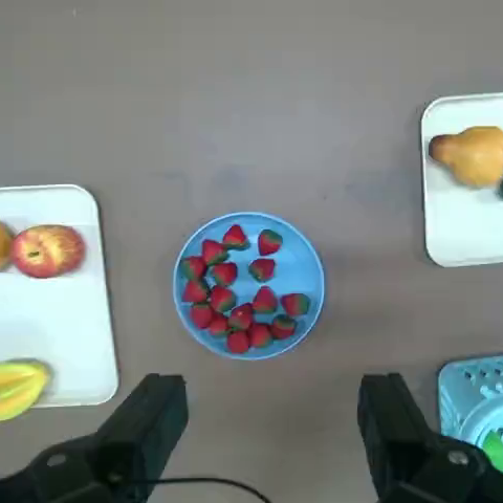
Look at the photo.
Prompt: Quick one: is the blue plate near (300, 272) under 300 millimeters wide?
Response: Yep.

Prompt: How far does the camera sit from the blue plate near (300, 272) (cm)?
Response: Roughly 54.9 centimeters from the viewpoint.

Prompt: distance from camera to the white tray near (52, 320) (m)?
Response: It's roughly 0.556 meters from the lens.

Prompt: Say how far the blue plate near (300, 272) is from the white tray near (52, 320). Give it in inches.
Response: It comes to 13.7 inches.

